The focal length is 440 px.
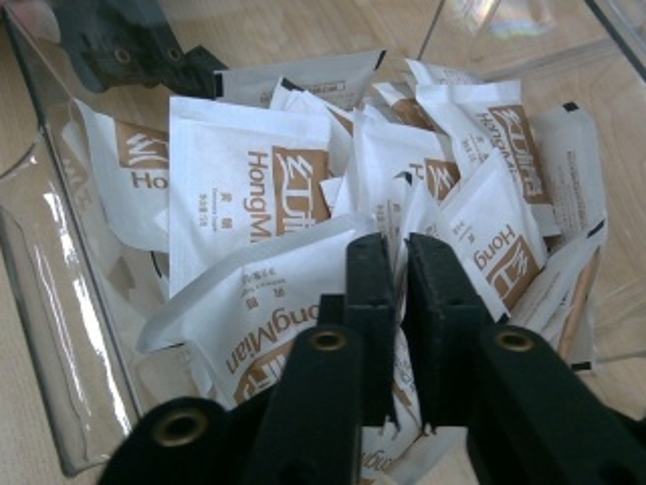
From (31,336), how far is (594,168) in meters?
0.159

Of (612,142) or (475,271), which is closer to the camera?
(475,271)

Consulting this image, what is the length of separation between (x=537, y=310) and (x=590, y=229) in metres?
0.038

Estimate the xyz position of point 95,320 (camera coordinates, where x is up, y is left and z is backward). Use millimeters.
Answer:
(-15, 44, -88)

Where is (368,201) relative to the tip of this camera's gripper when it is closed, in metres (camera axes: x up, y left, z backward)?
(0.021, 0.004, -0.023)

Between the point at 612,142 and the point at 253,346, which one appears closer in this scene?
the point at 253,346

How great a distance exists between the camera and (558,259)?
136 millimetres

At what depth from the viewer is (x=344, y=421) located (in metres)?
0.056

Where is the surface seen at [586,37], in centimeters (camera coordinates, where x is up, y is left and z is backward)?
(13.0, -16.8, -26.4)

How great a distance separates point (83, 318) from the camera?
8.8 centimetres

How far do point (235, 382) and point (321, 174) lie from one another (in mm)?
68

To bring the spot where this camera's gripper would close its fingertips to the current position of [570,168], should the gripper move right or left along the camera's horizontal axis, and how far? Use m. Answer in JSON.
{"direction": "right", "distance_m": 0.070}

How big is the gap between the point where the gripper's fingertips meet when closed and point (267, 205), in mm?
45

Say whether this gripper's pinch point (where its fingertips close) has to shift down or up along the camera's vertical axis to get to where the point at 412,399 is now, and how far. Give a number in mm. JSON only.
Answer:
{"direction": "down", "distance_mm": 30}

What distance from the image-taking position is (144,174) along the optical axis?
0.447 ft

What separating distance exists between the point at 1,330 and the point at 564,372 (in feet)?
0.637

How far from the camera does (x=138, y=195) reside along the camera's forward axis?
13.3 centimetres

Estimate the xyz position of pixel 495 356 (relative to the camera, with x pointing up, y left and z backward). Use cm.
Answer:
(-1.8, -2.7, -6.5)

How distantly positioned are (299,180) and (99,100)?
80mm

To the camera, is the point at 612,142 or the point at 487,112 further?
the point at 612,142

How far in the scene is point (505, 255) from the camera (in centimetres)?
14.7

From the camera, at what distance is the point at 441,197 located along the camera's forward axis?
0.474ft

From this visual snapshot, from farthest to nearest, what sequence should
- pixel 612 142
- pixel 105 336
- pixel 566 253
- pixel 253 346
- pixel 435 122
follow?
pixel 612 142, pixel 435 122, pixel 566 253, pixel 253 346, pixel 105 336

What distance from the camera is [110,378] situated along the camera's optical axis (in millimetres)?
85

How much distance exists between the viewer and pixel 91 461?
0.259 feet

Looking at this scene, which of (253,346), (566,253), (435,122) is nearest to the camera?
(253,346)

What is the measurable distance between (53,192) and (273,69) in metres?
0.090
